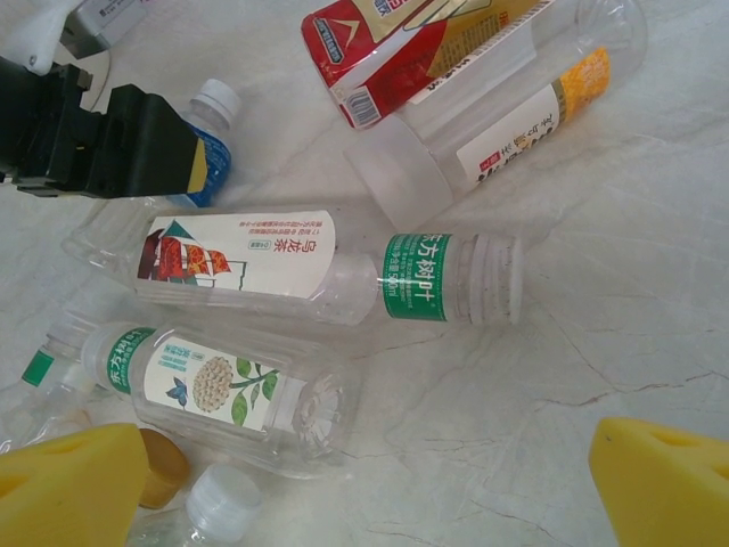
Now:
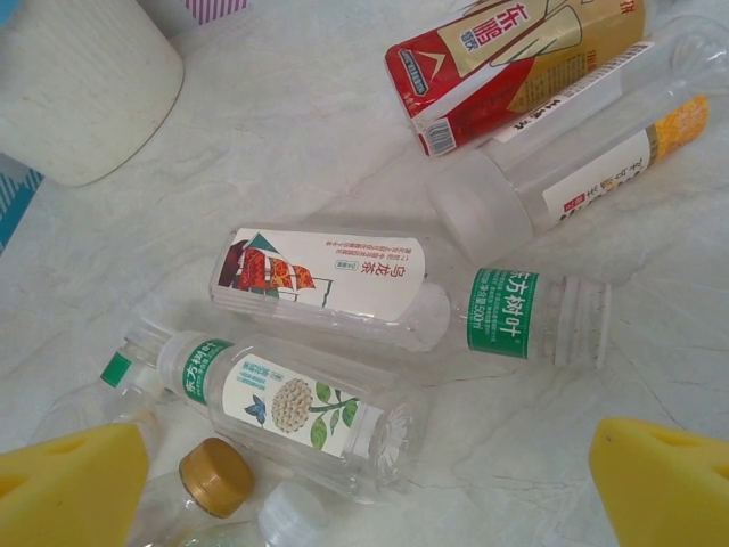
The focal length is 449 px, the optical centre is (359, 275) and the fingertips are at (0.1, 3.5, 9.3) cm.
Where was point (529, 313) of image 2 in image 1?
[440, 276]
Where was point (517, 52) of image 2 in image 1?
[429, 15]
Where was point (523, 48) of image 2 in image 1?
[434, 11]
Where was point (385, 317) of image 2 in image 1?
[300, 294]
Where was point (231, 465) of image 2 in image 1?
[165, 455]
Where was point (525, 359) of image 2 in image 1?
[445, 321]
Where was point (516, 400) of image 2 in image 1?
[445, 363]
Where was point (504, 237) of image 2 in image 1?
[423, 202]
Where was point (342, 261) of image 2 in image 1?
[255, 241]
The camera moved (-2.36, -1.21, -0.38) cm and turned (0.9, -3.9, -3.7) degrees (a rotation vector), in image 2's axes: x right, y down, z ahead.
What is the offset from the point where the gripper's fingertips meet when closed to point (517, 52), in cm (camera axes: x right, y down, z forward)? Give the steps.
Same point in image 1: (429, 15)
Lens distortion: small
With the camera's turn undone = (429, 15) rotated by (-0.9, 3.9, 3.7) degrees = (477, 27)
Shift in x = 477 - 517 = -40 px
Pixels from centre = 477 - 359 = 118 px
Depth = (focal length * move right - pixels from centre * move ahead) / shift = (449 * (-2.36) - 118 * (-0.38)) / (-40) = (-1059.64 - (-44.84)) / (-40) = -1014.8 / (-40) = 25.4 cm
Right of the camera = (x - centre x) * depth / focal length = (517 - 359) * 25.4 / 449 = 8.9 cm
Down from the camera = (y - centre y) * depth / focal length = (52 - 275) * 25.4 / 449 = -12.6 cm
Offset = (right, down, depth) - fingertips = (8.9, -12.6, 25.4) - (0.1, 3.5, 9.3) = (8.8, -16.1, 16.1) cm
Between the fingers? no
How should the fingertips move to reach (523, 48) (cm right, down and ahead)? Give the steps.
Same point in image 1: (434, 11)
Lens distortion: small
With the camera's turn undone = (434, 11) rotated by (-0.9, 3.9, 3.7) degrees = (482, 23)
Shift in x = 482 - 523 = -41 px
Pixels from centre = 482 - 359 = 123 px
Depth = (focal length * move right - pixels from centre * move ahead) / shift = (449 * (-2.36) - 123 * (-0.38)) / (-41) = (-1059.64 - (-46.74)) / (-41) = -1012.9 / (-41) = 24.7 cm
Right of the camera ≈ 9.1 cm
Down from the camera ≈ -12.7 cm
Offset = (right, down, depth) - fingertips = (9.1, -12.7, 24.7) - (0.1, 3.5, 9.3) = (9.0, -16.2, 15.4) cm
Between the fingers? no
